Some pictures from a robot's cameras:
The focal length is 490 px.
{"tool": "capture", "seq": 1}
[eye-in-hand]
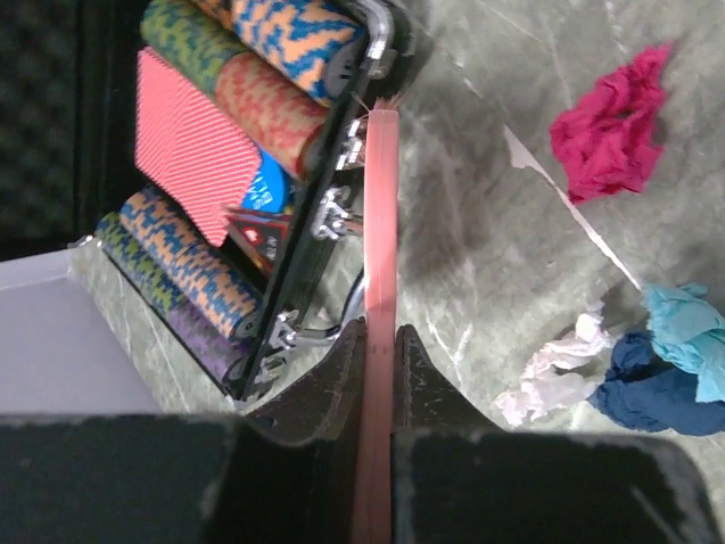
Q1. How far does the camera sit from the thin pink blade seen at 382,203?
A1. 14.6 cm.

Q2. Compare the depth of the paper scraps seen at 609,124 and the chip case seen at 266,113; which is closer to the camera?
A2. The paper scraps.

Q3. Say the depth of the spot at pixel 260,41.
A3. 24.0 cm.

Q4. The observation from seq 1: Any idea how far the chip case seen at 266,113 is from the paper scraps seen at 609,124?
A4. 16.1 cm.

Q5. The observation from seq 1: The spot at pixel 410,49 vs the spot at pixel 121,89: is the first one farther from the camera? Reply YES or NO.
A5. NO.

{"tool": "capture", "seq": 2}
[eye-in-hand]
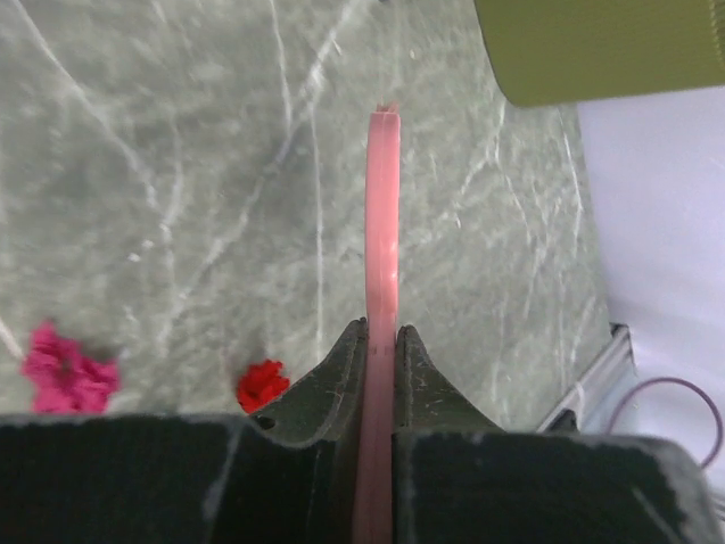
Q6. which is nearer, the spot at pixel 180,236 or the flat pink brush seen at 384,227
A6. The flat pink brush seen at 384,227.

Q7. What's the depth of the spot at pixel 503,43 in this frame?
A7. 45.2 cm.

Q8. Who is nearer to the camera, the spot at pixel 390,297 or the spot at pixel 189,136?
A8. The spot at pixel 390,297.

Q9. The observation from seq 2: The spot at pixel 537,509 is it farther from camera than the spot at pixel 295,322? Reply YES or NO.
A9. NO.

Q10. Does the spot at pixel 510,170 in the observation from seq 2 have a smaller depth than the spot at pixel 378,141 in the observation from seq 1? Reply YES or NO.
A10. NO.

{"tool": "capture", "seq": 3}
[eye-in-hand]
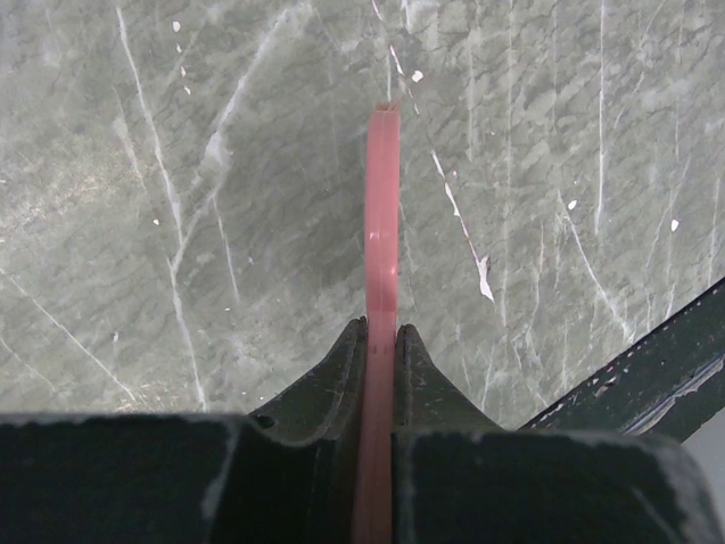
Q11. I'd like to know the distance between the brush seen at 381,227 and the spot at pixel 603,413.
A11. 32.8 cm.

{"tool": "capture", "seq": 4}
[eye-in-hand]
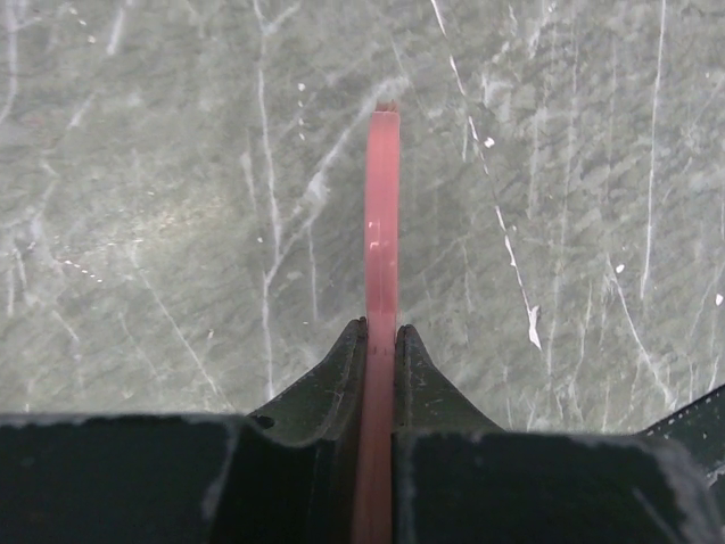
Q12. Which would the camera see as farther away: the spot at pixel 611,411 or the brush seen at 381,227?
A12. The spot at pixel 611,411.

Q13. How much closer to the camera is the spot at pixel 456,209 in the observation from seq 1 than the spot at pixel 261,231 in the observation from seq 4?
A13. 5.2 cm.

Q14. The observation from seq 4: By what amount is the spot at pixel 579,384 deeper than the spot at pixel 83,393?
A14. 7.0 cm.

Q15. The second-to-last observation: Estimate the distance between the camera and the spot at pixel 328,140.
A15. 27.7 cm.

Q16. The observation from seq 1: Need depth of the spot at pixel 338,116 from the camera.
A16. 23.2 cm.

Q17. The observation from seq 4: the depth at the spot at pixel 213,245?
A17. 29.7 cm.

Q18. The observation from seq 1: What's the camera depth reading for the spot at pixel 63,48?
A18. 33.4 cm.

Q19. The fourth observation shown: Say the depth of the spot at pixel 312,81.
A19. 30.2 cm.

